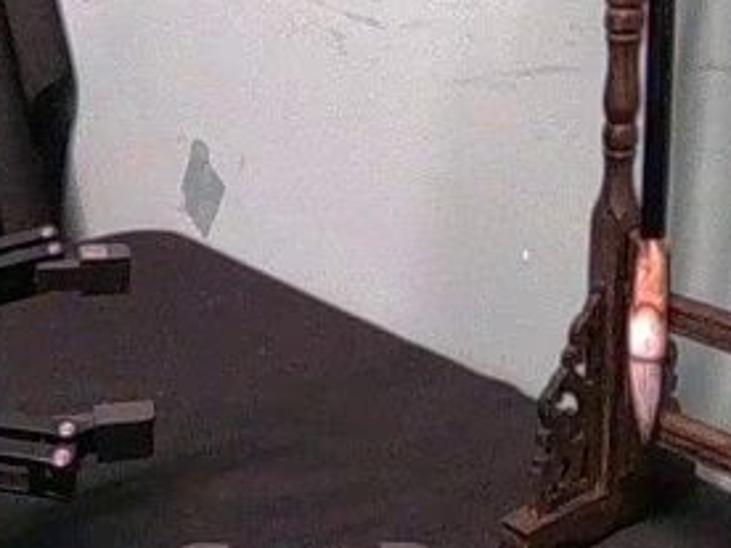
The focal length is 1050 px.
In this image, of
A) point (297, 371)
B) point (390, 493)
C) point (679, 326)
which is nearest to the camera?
point (679, 326)

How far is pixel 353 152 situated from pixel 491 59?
0.432 feet

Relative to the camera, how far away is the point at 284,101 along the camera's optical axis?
2.169ft

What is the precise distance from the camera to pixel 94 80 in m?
0.89

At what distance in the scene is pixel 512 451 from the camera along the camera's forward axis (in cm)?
49.1

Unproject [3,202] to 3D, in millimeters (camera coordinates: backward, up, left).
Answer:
(-925, 65, 331)

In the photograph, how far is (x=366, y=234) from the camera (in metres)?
0.63

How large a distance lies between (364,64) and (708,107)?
0.22 metres

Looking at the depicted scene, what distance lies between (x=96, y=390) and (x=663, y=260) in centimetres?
33.9

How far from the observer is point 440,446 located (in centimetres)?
49.7

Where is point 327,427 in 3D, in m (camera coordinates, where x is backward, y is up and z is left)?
(-0.522, -0.076, 0.020)

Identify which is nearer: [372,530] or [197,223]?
[372,530]

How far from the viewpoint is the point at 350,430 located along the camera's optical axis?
51.8cm

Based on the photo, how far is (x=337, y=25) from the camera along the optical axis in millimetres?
596

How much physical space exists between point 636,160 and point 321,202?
0.31 meters

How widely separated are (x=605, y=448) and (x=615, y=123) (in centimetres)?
12.7

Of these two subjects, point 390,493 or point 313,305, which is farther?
point 313,305

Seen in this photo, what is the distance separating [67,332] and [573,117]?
0.35 m

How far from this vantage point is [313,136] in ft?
2.12

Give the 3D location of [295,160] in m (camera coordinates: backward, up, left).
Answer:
(-0.670, 0.073, 0.046)

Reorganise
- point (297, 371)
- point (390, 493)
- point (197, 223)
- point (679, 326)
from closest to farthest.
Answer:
point (679, 326) → point (390, 493) → point (297, 371) → point (197, 223)

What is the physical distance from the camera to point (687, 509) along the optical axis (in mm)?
441

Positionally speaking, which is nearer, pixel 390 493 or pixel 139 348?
pixel 390 493
